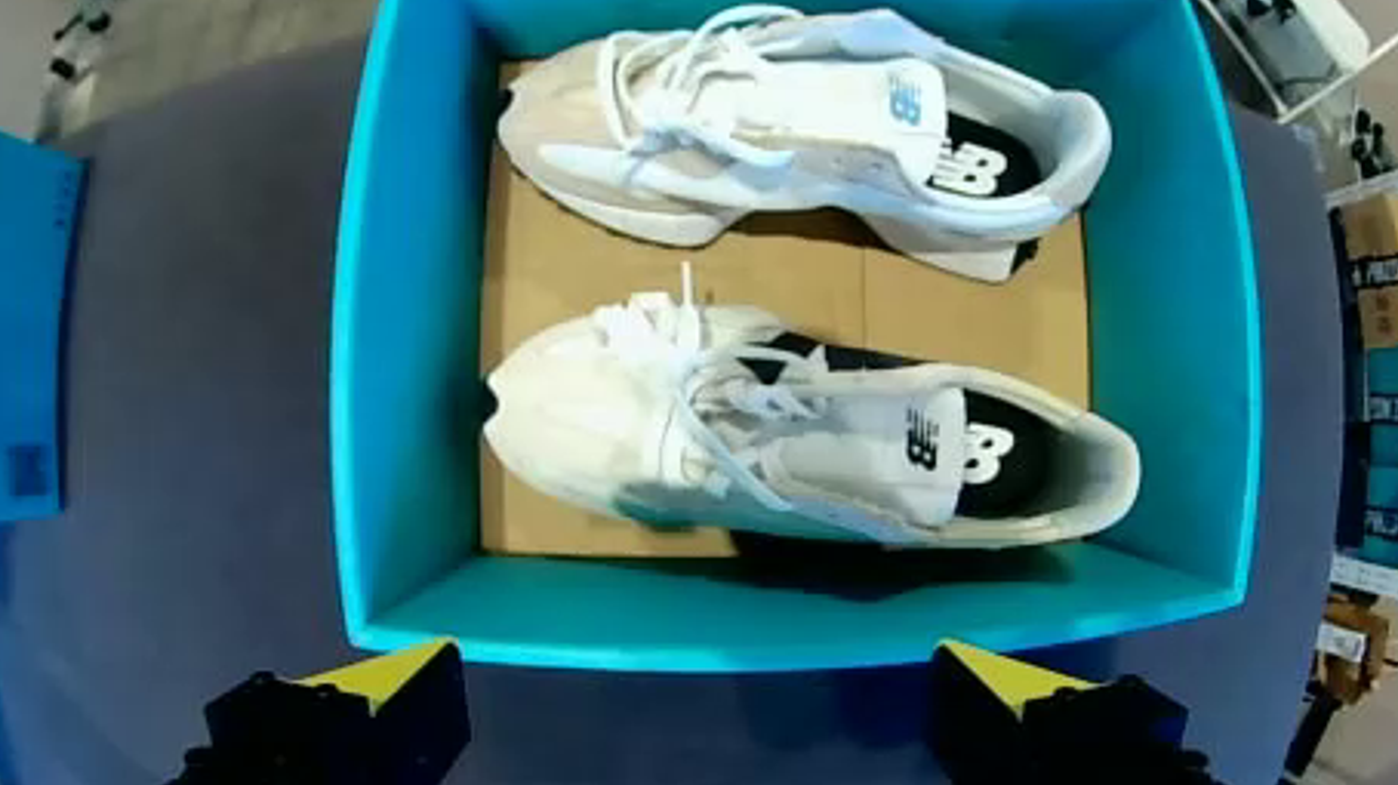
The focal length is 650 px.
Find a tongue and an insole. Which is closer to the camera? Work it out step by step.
Tongue: at (885, 450), depth ≈ 23.4 cm
Insole: at (980, 164), depth ≈ 29.4 cm
Depths: 23.4 < 29.4
Answer: tongue
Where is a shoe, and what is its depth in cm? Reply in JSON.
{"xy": [666, 136], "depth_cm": 24.9}
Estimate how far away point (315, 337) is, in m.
0.341
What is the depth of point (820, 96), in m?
0.245
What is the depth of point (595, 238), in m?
0.334
